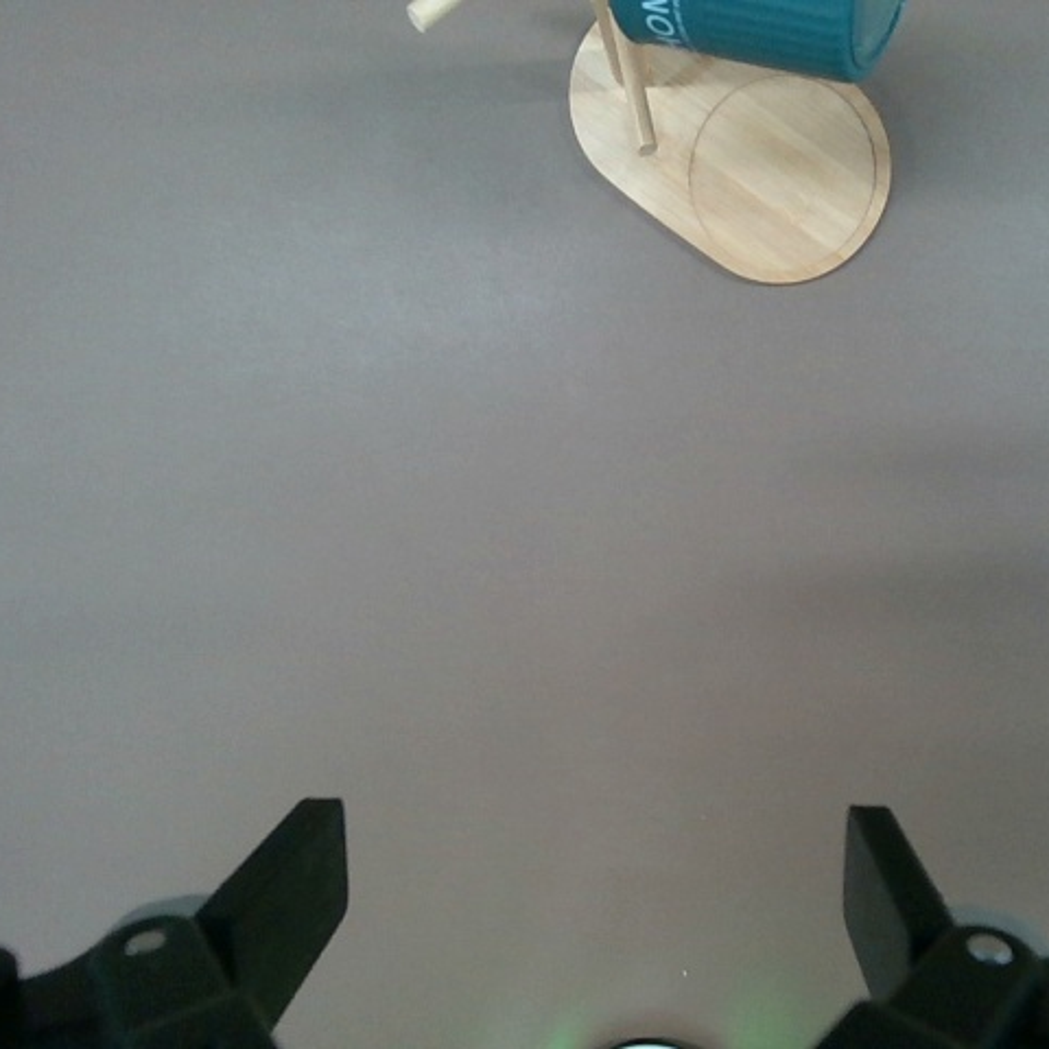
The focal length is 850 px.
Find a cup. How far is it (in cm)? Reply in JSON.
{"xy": [774, 33], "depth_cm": 29.8}
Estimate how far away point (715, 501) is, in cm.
59.7
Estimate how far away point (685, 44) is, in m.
0.32
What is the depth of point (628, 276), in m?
0.57
